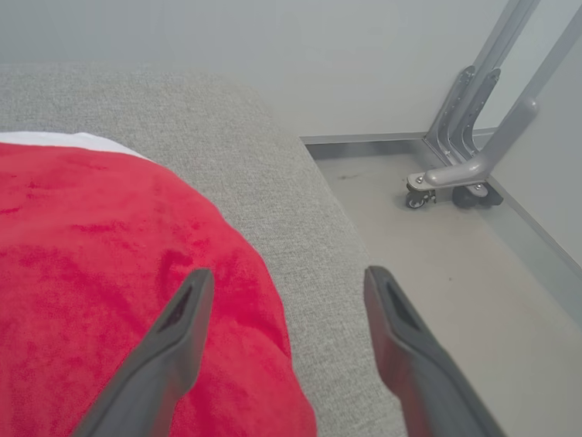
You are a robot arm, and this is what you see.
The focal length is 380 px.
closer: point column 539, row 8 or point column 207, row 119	point column 207, row 119
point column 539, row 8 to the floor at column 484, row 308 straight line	0.549 metres
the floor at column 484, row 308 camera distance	0.652 metres
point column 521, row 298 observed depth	0.686 metres
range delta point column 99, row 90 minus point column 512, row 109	-0.478 metres
